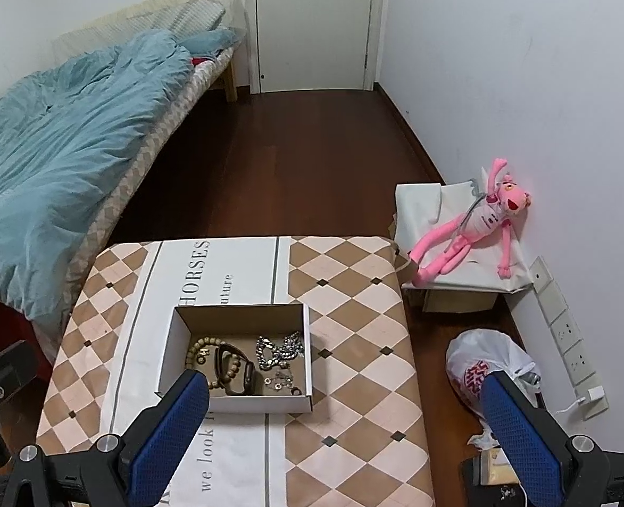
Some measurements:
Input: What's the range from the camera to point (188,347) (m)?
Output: 0.428
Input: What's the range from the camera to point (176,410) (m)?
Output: 0.084
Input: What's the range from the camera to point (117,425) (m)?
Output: 0.347
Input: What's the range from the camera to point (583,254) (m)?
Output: 0.551
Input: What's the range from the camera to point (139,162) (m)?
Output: 0.839
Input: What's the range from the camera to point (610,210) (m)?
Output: 0.457
